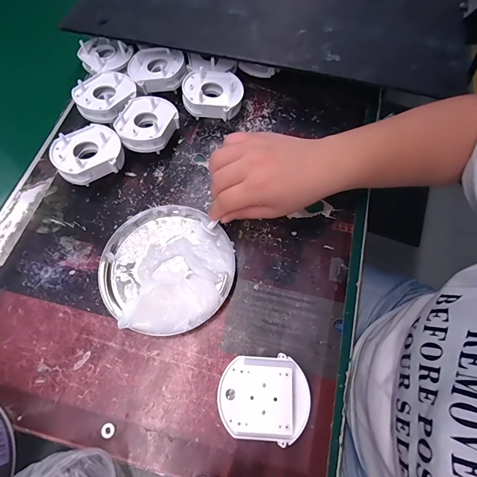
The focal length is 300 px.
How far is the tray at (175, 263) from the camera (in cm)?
29.3
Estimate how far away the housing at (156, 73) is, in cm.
37.8
